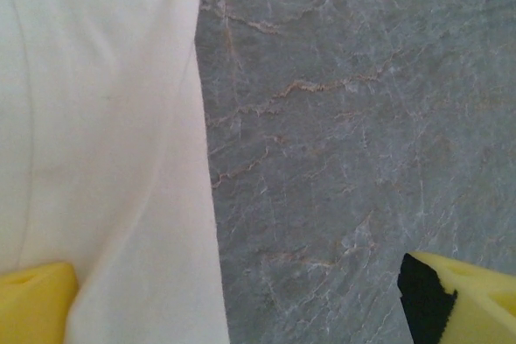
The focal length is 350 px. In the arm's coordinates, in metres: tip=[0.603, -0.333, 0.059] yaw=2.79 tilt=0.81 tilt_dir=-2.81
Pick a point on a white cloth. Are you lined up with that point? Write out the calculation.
White cloth: pixel (81, 146)
Spot straight below the gripper: (175, 243)
Gap right in the picture: about -0.031 m
Gap up in the picture: about 0.035 m
Picture right, in the arm's axes = (cos(yaw), sin(yaw)) = (cos(2.79), sin(2.79)) = (-0.939, 0.344)
Picture up, in the arm's axes = (-sin(yaw), cos(yaw)) = (-0.344, -0.939)
Move = gap right * picture right + gap up * picture up = -0.031 * (-0.939, 0.344) + 0.035 * (-0.344, -0.939) = (0.017, -0.044) m
Target = tip + move = (0.603, -0.333) + (0.017, -0.044) = (0.620, -0.377) m
Distance to move = sqrt(0.017^2 + (-0.044)^2) = 0.047 m
Lined up (within 0.02 m)? 0.047 >= 0.02, so no
